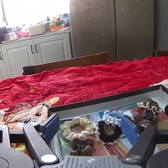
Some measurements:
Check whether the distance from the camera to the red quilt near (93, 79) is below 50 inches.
Yes.

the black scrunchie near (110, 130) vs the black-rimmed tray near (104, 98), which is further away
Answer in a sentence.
That's the black-rimmed tray.

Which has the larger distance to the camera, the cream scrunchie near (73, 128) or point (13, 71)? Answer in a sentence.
Point (13, 71) is farther.

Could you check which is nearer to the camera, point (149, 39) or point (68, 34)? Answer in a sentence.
The closer one is point (149, 39).

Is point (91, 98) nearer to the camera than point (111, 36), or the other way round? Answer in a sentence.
Point (91, 98) sits closer.

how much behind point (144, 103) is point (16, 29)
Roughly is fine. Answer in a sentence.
My estimate is 57 inches.

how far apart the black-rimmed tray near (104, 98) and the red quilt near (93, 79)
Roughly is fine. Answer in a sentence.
It's about 6 inches.

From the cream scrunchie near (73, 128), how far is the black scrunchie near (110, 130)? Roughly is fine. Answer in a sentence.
They're about 3 inches apart.

